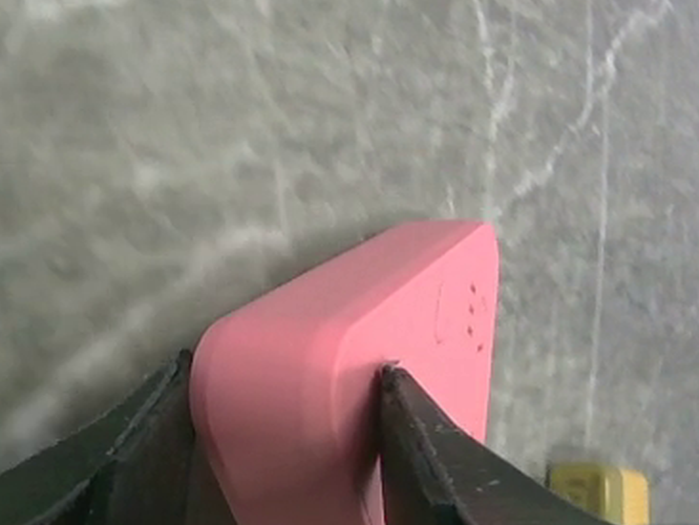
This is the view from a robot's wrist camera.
Q1. Point (x=115, y=327): less than 4 inches from camera?
Options: Yes | No
A1. No

Q2. Can you tell how far point (x=686, y=298) is from the camera?
Options: 18.7 inches | 12.6 inches
A2. 18.7 inches

Q3. Please report the distance between the lens and point (x=539, y=266).
Options: 13.1 inches | 6.6 inches
A3. 13.1 inches

Q4. What is the depth separation between point (x=180, y=493) and point (x=654, y=92), the farther of the two?
Options: 41.7 inches | 24.2 inches | 14.0 inches
A4. 14.0 inches

Q5. When you look at this picture and think about how far things are from the camera, which would you say is nearer, point (x=148, y=514) or point (x=169, y=315)?
Options: point (x=169, y=315) | point (x=148, y=514)
A5. point (x=148, y=514)

Q6. Tell me how far it is between point (x=169, y=315) and point (x=654, y=92).
Options: 69.6 inches | 15.8 inches | 146.3 inches | 33.1 inches
A6. 15.8 inches

